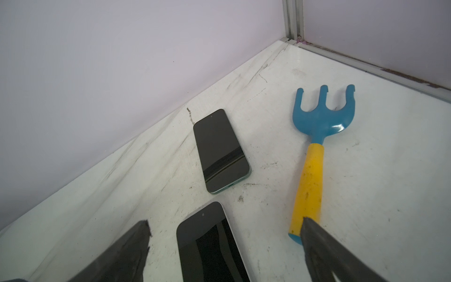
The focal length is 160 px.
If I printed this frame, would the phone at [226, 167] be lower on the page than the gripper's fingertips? no
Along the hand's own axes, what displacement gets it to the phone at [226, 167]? right by 0.004 meters, down by 0.057 meters and forward by 0.132 meters
